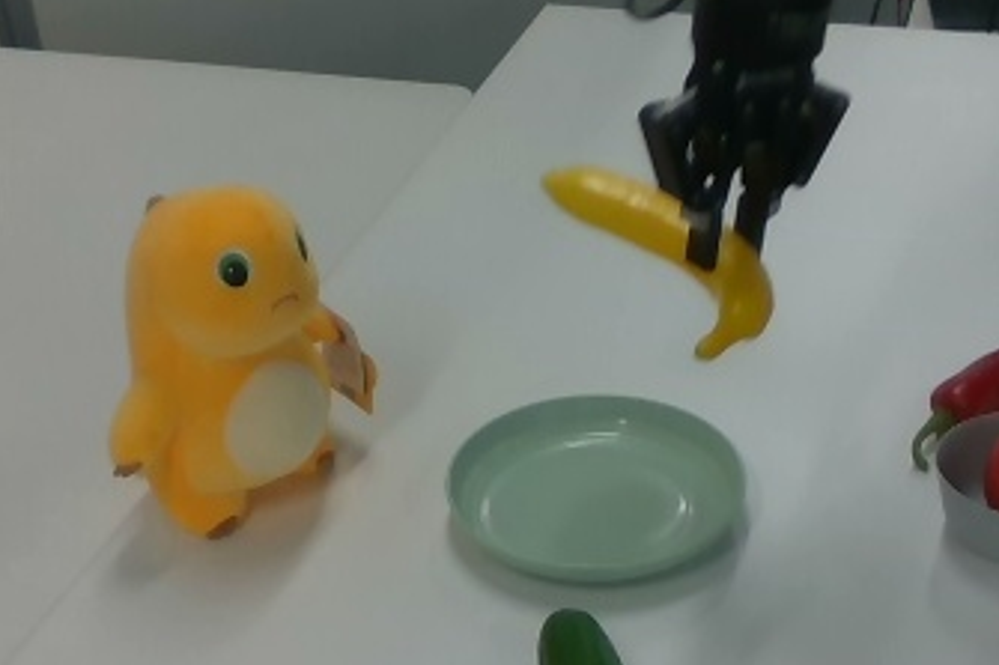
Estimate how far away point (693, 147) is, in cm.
105.4
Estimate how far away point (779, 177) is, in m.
1.07
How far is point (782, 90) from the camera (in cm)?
103.7
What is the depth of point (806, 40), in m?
0.99
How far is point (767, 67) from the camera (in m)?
0.99
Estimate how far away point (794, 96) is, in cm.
104.4
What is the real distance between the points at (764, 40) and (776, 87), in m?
0.05
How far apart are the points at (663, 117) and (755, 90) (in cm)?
6.1
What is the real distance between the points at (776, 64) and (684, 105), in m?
0.06
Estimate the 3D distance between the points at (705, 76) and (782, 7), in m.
0.06
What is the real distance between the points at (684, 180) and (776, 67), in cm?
8.0
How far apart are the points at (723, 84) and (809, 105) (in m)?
0.08
